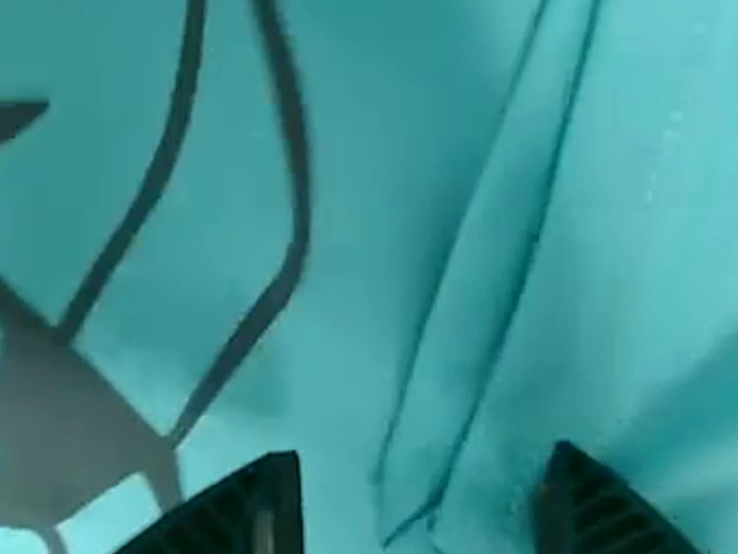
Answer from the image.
| distance between point <325, 327> and point <646, 355> (cm) | 4 |
| camera depth of point <446, 470> (cm) | 14 |
| camera-to-point <405, 291> distance (cm) | 13 |
